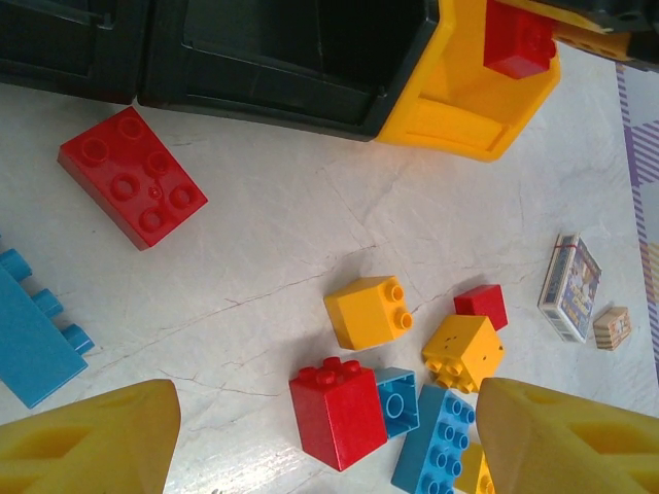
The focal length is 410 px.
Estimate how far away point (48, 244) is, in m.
0.154
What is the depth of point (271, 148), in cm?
21.6
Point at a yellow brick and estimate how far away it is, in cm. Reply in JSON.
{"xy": [369, 314], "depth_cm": 21.5}
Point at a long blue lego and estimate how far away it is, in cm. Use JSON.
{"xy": [428, 467], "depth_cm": 23.6}
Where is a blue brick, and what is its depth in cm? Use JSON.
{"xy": [396, 383], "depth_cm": 23.0}
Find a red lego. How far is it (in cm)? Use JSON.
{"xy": [117, 160], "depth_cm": 15.4}
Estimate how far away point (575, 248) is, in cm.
38.0
